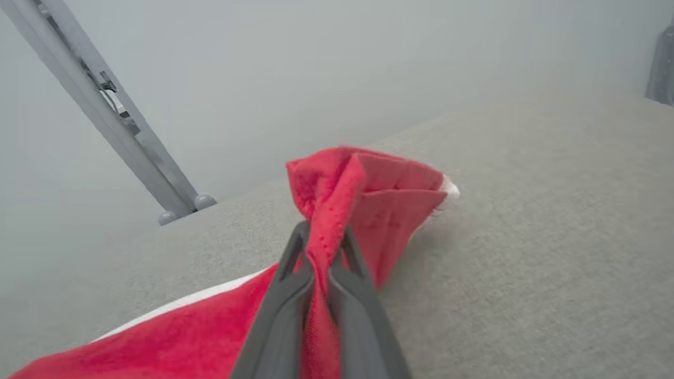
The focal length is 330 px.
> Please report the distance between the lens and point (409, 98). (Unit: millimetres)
617 millimeters
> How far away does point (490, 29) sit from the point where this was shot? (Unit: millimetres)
587 millimeters
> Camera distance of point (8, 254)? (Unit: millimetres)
587 millimeters
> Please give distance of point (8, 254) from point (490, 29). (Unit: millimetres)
986 millimeters
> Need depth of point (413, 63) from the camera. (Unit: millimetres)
593 millimeters
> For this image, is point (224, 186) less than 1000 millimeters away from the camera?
yep
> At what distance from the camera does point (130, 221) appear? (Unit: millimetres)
602 millimeters
